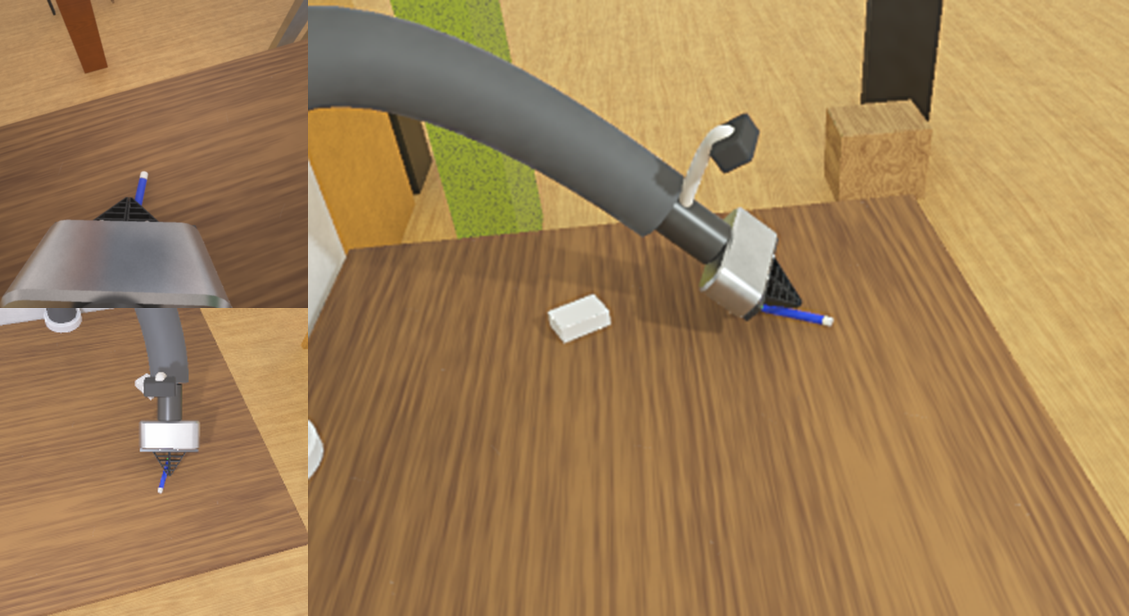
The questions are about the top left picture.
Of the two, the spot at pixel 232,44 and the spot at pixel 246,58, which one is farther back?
The spot at pixel 232,44.
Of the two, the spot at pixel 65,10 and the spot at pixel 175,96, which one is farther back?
The spot at pixel 65,10.
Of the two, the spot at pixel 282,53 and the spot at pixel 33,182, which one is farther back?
The spot at pixel 282,53.
